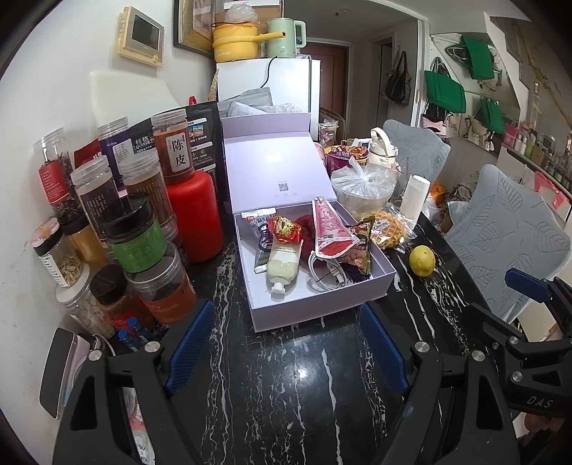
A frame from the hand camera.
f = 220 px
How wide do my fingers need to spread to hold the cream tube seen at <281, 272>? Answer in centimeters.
5 cm

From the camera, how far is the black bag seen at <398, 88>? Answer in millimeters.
1586 mm

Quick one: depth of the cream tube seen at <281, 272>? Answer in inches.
13 in

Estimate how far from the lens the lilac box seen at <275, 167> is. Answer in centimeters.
47 cm

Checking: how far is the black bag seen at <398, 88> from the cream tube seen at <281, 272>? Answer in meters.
2.33 m

